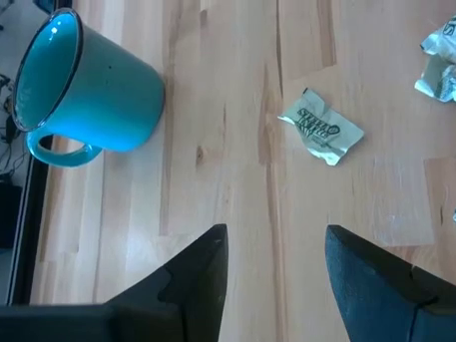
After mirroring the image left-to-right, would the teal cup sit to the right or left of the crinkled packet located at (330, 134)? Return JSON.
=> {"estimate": "right"}
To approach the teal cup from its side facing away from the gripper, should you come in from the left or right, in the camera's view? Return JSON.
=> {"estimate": "left"}
